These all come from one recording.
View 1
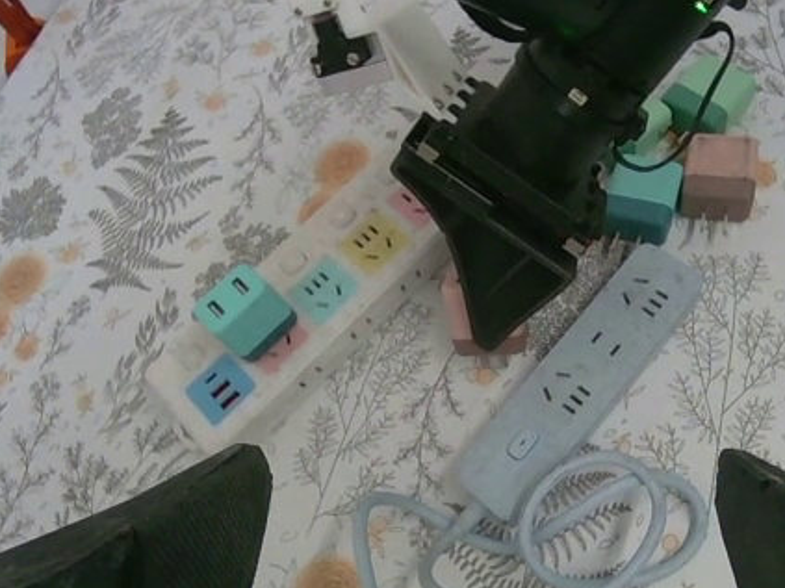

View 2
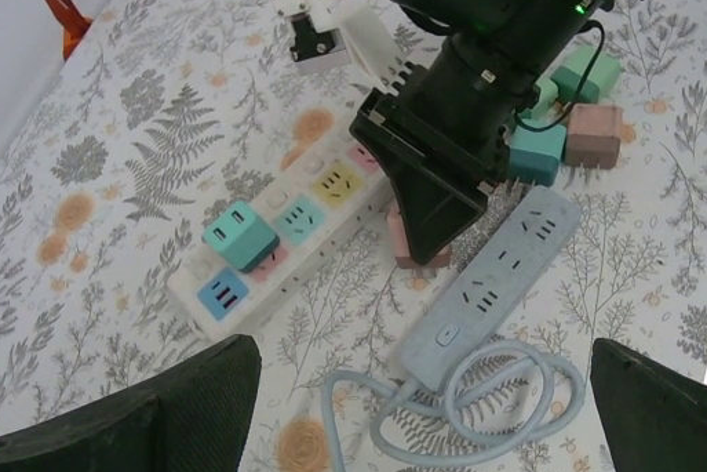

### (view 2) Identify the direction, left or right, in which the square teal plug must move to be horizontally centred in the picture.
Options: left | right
right

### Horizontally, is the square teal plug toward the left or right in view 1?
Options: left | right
left

